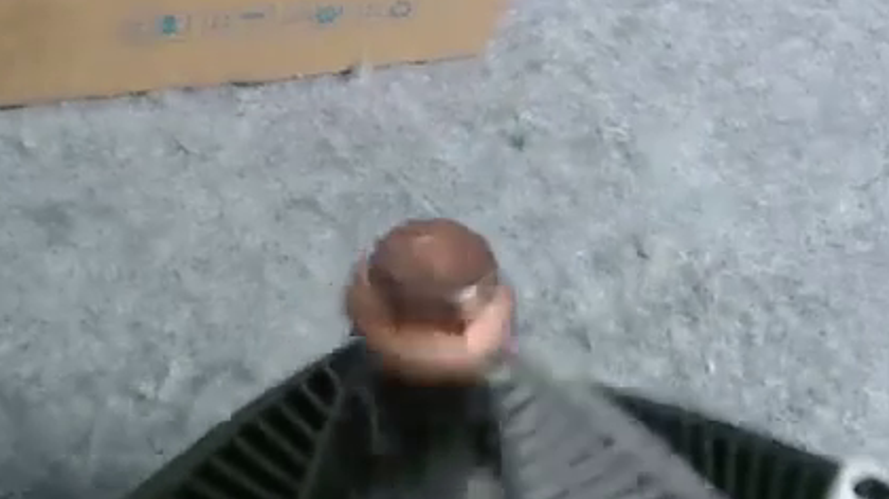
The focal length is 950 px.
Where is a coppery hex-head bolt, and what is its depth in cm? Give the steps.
Pixel: (426, 301)
Edge pixels: (377, 245), (492, 360)
Size in the image = sqrt((492 - 377)^2 + (360 - 245)^2) = 163 px
True size: about 2.1 cm
Depth = focal length * true size / size in the image = 950 * 2.1 / 163 = 12.2 cm
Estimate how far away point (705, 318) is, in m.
0.273
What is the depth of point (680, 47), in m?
0.339
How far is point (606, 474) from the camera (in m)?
0.099
